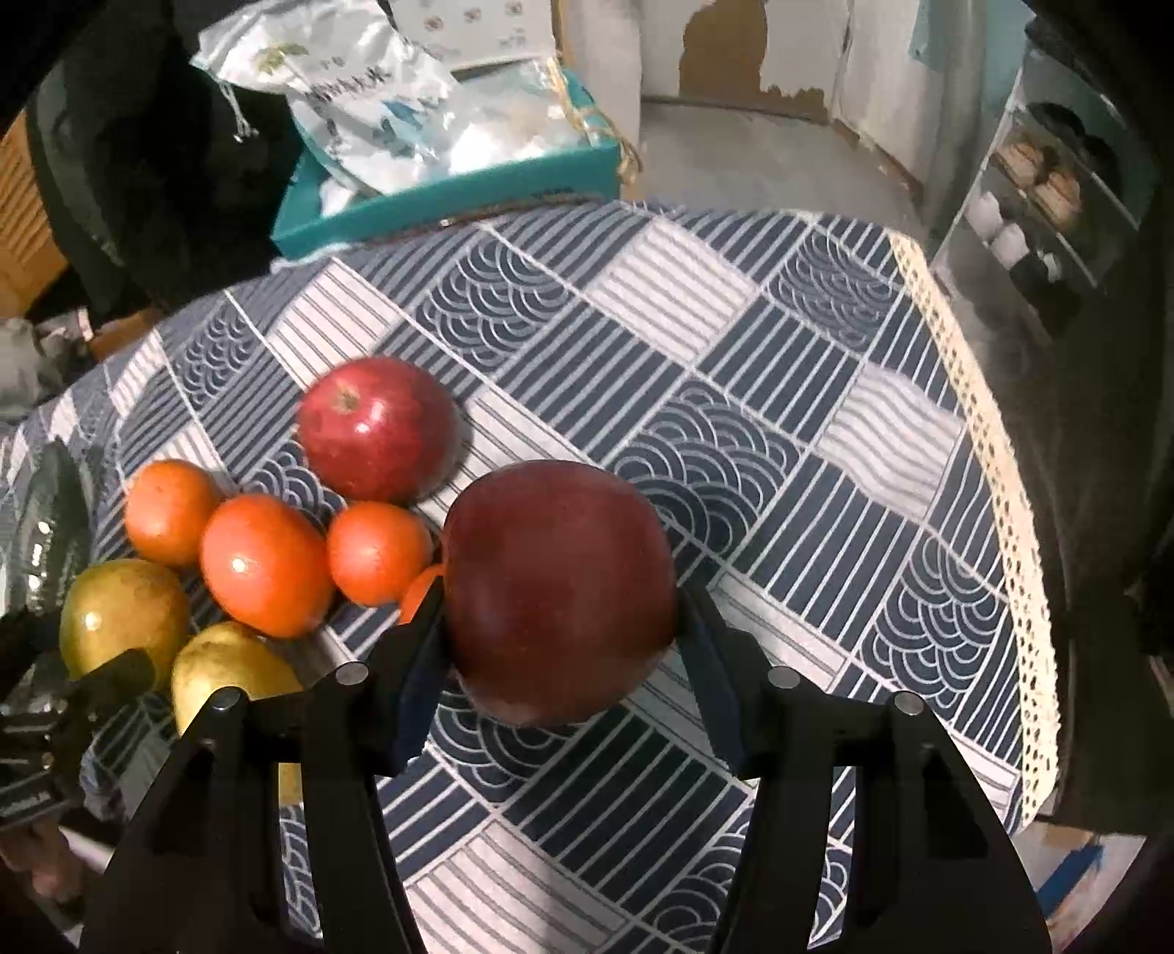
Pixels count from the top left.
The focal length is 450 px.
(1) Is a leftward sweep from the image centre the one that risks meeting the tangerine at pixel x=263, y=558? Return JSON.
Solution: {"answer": "yes"}
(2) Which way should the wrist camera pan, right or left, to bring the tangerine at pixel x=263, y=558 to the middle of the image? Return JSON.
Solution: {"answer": "left"}
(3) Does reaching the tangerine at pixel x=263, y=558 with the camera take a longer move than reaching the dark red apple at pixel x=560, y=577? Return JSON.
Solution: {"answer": "yes"}
